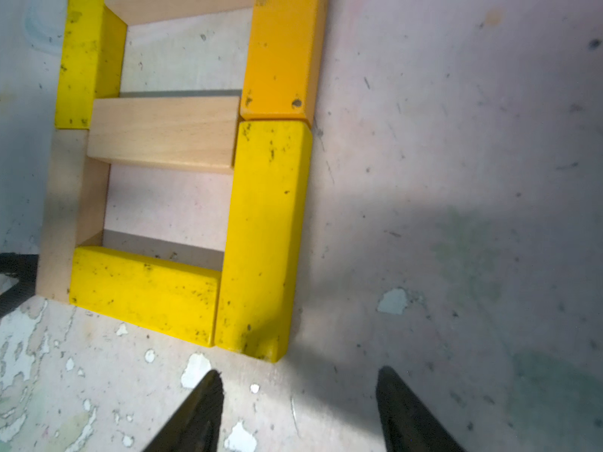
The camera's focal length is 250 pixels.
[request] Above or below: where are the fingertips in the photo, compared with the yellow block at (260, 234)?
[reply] The fingertips appear below the yellow block at (260, 234) in the photo.
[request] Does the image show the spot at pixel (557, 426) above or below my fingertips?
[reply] The spot at pixel (557, 426) appears below the fingertips in the image.
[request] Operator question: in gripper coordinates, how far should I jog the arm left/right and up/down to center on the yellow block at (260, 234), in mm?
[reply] Move the gripper 14 millimetres to the left and 41 millimetres up.
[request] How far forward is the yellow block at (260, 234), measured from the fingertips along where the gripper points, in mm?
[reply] 31 millimetres in the pointing direction.
